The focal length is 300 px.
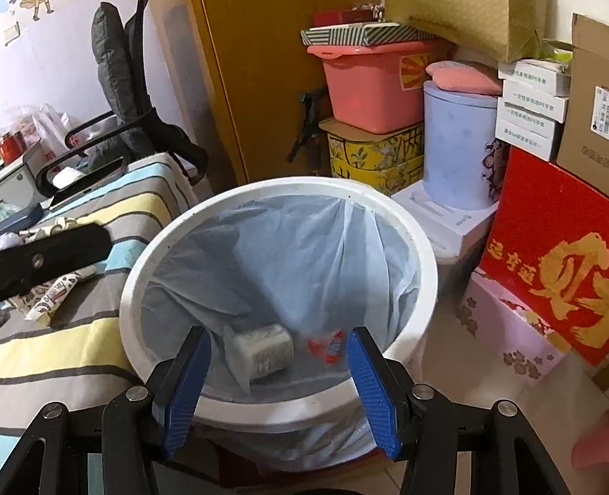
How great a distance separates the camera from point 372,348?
10.2cm

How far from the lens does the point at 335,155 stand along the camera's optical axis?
2.435ft

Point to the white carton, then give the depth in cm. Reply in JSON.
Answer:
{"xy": [264, 351], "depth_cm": 29.5}

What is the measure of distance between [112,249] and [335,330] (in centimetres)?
25.5

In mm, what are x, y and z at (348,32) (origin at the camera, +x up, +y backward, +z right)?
(411, -471, 95)

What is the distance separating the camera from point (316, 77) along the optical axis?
26.62 inches

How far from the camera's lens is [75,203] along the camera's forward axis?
0.382 meters

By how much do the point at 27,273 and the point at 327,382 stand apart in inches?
11.31

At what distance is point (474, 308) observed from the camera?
2.128 feet

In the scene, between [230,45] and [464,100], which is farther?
[230,45]

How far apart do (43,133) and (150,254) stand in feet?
3.693

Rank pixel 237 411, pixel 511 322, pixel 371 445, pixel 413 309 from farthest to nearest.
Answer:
pixel 511 322
pixel 371 445
pixel 413 309
pixel 237 411

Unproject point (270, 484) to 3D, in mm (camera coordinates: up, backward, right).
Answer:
(-309, -304, -37)

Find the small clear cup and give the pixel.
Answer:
(327, 345)

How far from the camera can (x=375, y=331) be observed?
290 millimetres

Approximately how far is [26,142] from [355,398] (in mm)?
1318

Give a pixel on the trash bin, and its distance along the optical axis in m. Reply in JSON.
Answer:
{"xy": [165, 252], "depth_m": 0.261}

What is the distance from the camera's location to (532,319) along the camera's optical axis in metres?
0.508

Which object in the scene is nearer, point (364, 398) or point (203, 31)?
point (364, 398)

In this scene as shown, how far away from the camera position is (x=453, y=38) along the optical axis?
39.0cm
